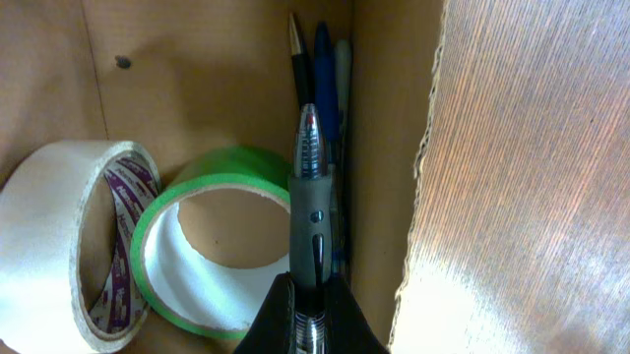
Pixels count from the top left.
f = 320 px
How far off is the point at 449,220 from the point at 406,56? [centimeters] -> 14.6 centimeters
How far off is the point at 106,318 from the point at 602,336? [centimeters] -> 36.5 centimeters
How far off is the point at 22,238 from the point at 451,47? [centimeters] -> 20.4 centimeters
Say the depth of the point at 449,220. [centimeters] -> 21.1 centimeters
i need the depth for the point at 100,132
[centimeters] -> 16.5 centimeters
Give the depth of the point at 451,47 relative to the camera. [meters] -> 0.173 meters
